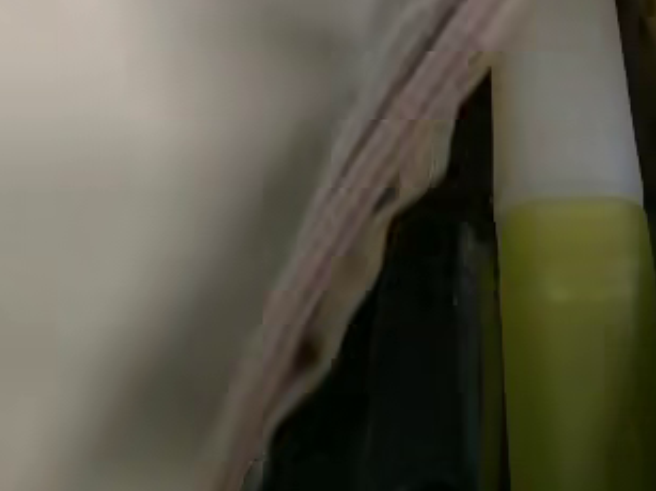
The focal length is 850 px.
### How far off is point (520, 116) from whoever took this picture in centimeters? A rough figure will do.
about 8 cm

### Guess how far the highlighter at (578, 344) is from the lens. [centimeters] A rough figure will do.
about 7 cm

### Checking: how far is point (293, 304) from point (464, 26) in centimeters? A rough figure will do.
about 3 cm

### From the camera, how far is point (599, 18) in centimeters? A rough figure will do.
about 8 cm

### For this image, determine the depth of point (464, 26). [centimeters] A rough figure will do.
about 7 cm

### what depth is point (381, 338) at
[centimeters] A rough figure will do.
about 7 cm

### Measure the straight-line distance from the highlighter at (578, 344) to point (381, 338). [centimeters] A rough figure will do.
about 2 cm

